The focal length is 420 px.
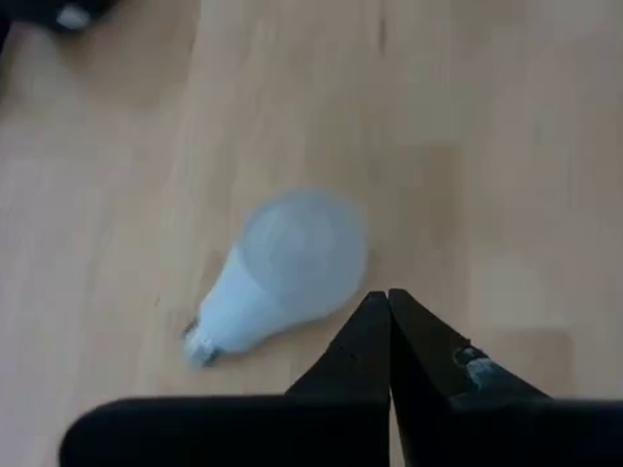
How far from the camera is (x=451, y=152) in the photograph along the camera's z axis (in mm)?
222

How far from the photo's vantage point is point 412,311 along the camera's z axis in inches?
3.44

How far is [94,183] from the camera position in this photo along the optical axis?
0.284 meters

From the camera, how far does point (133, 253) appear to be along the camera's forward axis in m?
0.257

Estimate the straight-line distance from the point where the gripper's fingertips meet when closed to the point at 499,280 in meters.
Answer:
0.110

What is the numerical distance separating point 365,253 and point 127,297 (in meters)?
0.138

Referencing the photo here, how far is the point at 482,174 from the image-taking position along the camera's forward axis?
0.698 ft

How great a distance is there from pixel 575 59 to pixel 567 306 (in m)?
0.139

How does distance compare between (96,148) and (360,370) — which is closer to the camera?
(360,370)

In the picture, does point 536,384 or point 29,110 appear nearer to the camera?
point 536,384

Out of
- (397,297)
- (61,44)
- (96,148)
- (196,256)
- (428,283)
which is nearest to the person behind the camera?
(397,297)

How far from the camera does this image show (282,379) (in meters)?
0.208

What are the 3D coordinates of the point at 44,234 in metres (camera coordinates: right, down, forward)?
(-0.168, 0.001, 0.281)

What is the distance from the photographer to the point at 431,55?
24.5cm

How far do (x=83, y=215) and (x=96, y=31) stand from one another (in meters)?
0.155

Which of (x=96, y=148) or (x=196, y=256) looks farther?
(x=96, y=148)

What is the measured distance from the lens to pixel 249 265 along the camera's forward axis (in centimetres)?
21.4

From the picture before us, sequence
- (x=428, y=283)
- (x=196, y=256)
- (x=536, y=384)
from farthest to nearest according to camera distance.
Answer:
(x=196, y=256), (x=428, y=283), (x=536, y=384)

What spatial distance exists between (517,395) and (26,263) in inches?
11.90

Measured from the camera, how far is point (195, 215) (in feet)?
0.832

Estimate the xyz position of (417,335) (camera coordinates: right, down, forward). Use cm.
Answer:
(2.0, 1.9, 7.6)

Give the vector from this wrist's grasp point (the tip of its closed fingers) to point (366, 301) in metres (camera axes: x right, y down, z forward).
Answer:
(-0.008, -0.005, -0.013)

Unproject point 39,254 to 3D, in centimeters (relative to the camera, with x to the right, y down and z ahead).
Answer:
(-16.9, 1.3, 27.6)

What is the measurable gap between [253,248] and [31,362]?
148mm

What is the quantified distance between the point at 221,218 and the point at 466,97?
0.155m

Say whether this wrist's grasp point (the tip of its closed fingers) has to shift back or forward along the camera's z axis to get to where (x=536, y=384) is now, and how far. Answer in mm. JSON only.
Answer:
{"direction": "forward", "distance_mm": 67}

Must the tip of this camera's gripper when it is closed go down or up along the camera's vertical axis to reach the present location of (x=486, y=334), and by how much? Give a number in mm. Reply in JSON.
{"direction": "down", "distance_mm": 26}
